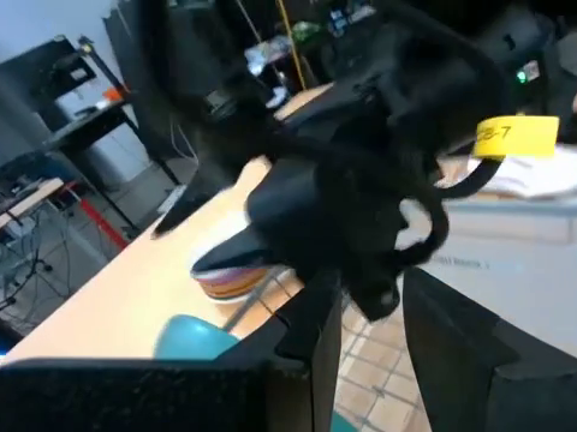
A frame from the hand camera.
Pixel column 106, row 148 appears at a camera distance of 3.900m.
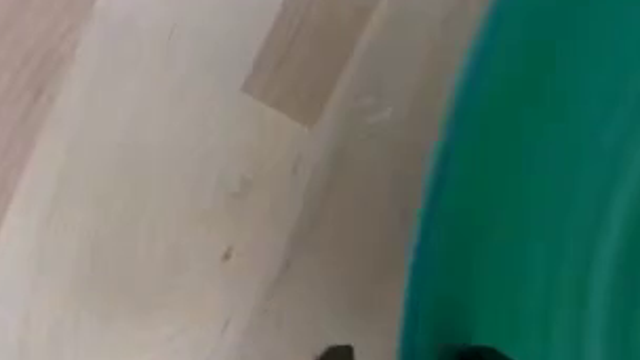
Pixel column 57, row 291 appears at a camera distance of 0.132m.
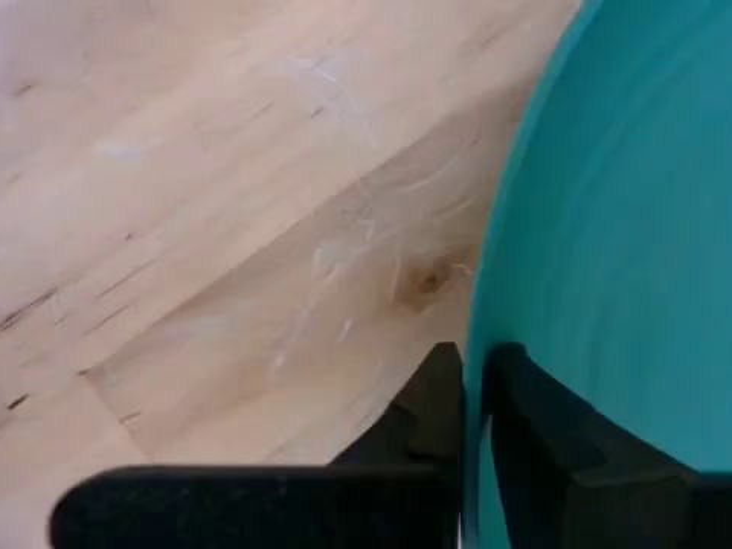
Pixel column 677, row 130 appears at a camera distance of 0.107m.
